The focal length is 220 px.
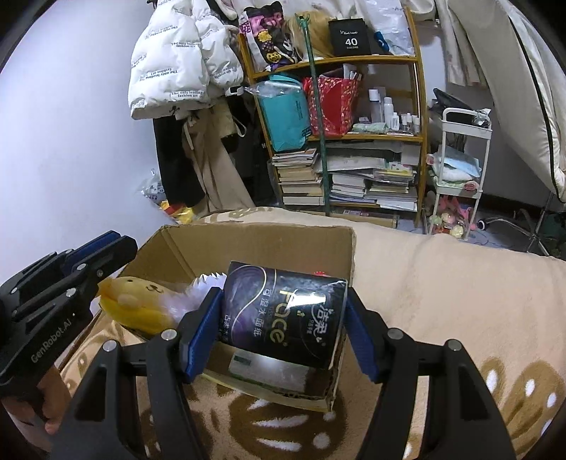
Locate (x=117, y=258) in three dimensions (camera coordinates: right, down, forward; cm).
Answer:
(-11.2, 1.6, 11.8)

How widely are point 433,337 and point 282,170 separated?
90.7 centimetres

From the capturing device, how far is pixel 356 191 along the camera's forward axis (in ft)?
3.06

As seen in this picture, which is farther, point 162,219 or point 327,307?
point 162,219

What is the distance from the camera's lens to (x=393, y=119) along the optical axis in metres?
0.73

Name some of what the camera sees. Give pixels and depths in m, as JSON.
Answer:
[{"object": "tissue pack", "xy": [283, 315], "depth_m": 0.100}, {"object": "cardboard box", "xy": [247, 244], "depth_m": 0.237}]

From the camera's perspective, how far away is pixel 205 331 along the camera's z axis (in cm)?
8.6

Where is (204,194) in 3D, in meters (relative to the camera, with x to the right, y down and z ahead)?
(-0.378, -0.200, 1.014)

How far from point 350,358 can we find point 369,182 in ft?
2.89

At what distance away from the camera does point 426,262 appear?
26.7cm

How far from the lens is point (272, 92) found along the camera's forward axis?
713 mm

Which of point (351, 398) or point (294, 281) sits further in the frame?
point (351, 398)

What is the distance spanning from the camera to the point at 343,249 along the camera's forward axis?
201 mm

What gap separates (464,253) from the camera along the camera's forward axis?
0.837 ft

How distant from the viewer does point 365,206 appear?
965 mm

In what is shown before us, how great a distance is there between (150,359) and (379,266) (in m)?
0.29

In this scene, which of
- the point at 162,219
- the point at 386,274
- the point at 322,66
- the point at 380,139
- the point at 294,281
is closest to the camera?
the point at 294,281

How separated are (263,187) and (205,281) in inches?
36.35
